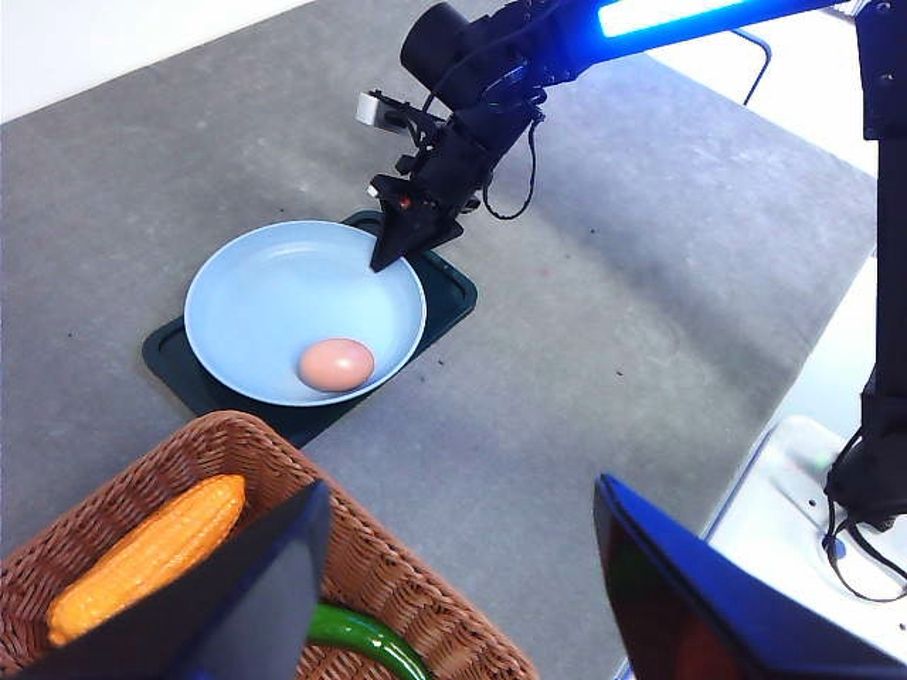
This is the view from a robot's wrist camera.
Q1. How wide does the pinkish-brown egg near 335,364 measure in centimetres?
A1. Just about 6.0 cm.

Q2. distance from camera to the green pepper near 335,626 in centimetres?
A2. I'd say 40.3 cm.

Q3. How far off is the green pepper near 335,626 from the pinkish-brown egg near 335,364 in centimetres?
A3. Estimated: 19.7 cm.

